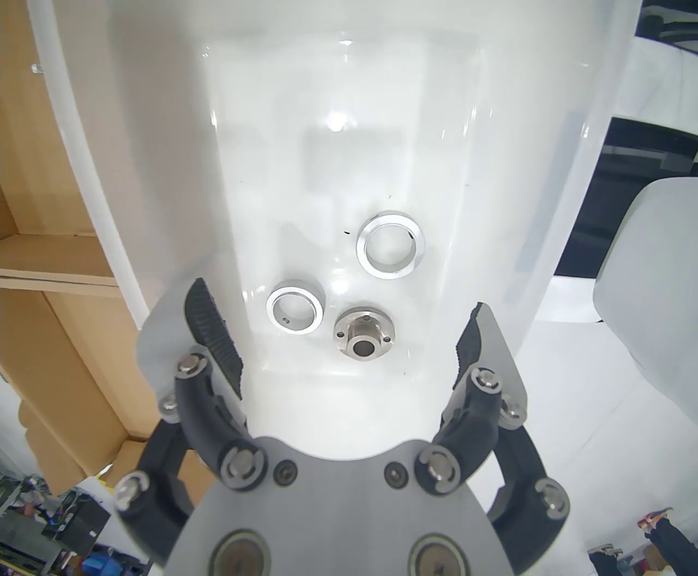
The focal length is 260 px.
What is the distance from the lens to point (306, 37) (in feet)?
0.472

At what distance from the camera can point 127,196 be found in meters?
0.115

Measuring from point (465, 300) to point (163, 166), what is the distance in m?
0.233

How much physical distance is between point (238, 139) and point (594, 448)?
7.688 feet

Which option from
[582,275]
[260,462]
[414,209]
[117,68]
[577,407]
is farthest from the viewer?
[577,407]

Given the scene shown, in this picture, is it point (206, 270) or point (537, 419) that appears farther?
point (537, 419)

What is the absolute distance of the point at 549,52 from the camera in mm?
137

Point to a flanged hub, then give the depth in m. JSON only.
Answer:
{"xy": [364, 340], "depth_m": 0.219}

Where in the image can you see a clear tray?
[491,163]

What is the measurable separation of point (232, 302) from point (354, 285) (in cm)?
11.0

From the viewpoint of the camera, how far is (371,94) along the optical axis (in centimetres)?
15.6

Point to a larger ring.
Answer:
[389, 252]

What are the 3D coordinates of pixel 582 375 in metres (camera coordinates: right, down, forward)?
(1.106, 0.381, 1.123)

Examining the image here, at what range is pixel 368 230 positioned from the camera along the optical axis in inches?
7.45

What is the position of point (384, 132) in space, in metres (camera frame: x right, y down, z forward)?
(0.029, -0.103, 0.166)

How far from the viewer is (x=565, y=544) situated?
2116 mm

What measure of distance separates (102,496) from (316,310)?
12.160 ft

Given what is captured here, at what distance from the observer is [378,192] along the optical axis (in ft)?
0.604

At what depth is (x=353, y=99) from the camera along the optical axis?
15.8 centimetres

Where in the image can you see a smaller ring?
(294,306)

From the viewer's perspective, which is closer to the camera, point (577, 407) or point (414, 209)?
point (414, 209)
